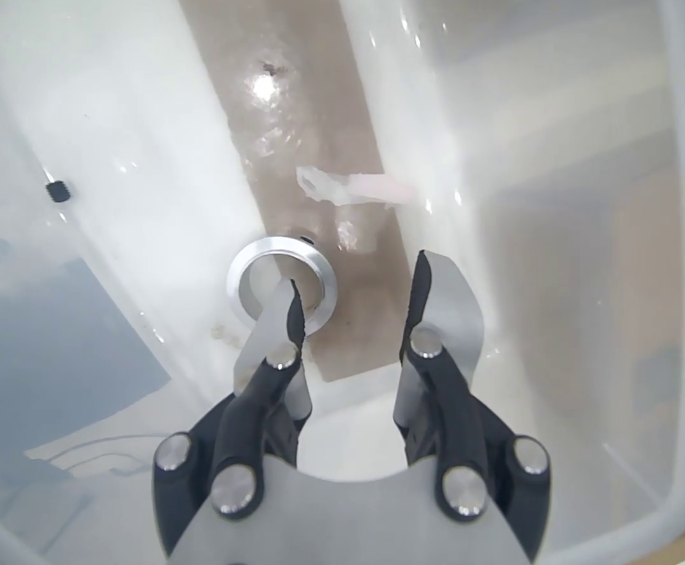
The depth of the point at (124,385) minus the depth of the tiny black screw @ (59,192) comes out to 3.9 cm.
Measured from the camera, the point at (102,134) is 12.6 cm away.
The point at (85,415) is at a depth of 17.6 cm.
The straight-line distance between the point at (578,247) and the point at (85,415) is 29.0 cm.
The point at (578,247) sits 14.6 cm from the camera.
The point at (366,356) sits 16.5 cm from the camera.
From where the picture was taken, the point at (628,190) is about 13.7 cm away.
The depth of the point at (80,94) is 12.1 cm.
